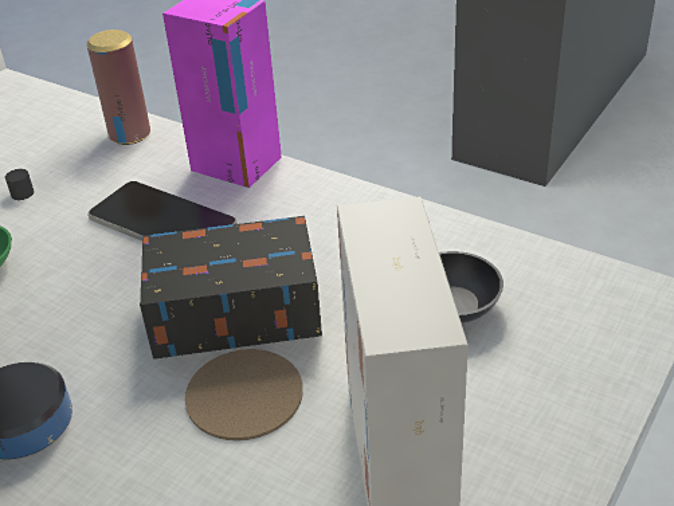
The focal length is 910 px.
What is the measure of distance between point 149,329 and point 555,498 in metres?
0.38

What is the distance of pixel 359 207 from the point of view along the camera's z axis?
0.67 meters

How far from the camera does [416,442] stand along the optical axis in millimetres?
610

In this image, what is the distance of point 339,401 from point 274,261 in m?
0.14

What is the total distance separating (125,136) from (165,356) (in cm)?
38.5

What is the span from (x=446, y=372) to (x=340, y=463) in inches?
8.17

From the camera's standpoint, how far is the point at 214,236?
2.867 feet

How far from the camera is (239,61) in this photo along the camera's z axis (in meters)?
0.96

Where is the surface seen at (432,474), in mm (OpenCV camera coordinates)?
(66, 153, 634)

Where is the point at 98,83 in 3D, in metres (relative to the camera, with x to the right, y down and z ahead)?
(-0.285, -0.202, 1.090)

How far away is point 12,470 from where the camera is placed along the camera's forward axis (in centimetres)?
75.5

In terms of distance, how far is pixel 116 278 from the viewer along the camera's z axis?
3.082 ft

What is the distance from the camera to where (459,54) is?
227.7cm

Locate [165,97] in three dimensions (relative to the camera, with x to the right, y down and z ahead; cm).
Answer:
(-53.3, -48.5, 284.2)

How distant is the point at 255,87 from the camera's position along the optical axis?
1.00 metres

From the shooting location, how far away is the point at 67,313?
90.2 centimetres

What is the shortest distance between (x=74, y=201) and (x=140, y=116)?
145 millimetres
